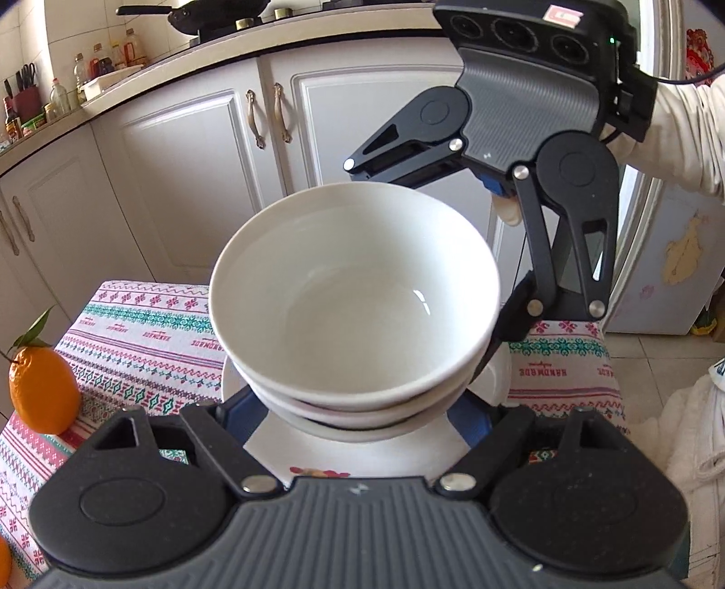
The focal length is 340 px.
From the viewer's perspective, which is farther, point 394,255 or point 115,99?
point 115,99

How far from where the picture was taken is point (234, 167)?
743 mm

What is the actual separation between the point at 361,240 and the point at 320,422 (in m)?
0.091

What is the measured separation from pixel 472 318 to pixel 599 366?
187 millimetres

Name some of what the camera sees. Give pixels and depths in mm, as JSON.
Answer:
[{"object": "white plate", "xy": [362, 453], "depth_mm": 188}]

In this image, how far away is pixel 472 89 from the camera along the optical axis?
0.494 feet

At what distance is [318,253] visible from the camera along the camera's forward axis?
0.161 m

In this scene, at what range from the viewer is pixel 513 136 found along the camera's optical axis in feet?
0.454

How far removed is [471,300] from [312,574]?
112 millimetres

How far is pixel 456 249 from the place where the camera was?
0.456 feet

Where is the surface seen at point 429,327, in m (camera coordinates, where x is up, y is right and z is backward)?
(-0.010, 0.031, -0.147)

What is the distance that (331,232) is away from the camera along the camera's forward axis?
16.0 centimetres

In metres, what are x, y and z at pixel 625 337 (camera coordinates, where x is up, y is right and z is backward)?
(-0.110, 0.897, -0.871)

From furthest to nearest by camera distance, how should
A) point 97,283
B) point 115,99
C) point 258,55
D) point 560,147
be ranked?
point 97,283 → point 115,99 → point 258,55 → point 560,147

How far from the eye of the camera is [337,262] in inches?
6.49

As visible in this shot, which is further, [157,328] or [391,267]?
[157,328]

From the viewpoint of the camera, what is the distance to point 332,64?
0.550 meters

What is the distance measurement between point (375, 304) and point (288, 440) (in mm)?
102
